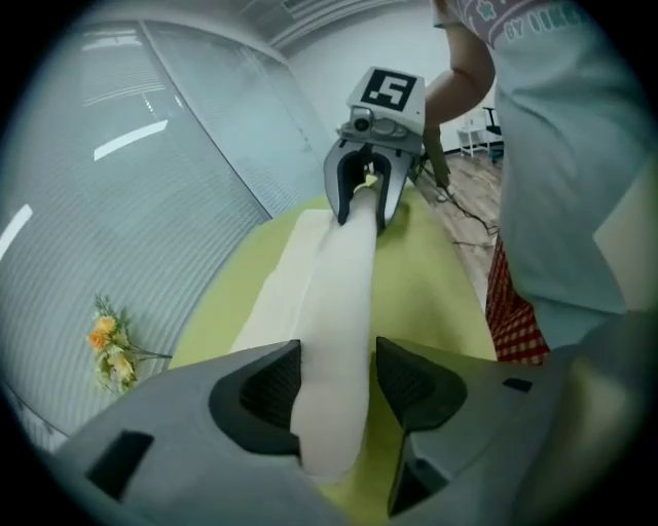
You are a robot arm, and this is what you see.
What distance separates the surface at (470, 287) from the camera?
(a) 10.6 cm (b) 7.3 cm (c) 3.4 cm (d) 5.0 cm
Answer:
(a)
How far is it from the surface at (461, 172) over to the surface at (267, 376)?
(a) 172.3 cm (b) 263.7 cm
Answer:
(b)
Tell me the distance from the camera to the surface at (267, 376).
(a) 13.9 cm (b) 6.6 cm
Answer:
(b)
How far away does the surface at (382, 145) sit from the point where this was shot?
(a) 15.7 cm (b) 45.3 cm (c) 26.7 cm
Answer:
(a)
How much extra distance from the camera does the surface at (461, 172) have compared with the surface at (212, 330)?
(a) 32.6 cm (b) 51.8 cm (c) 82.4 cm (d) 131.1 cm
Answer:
(d)
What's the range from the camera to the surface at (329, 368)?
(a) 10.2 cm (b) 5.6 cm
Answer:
(a)
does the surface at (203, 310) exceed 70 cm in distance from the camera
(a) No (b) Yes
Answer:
(a)
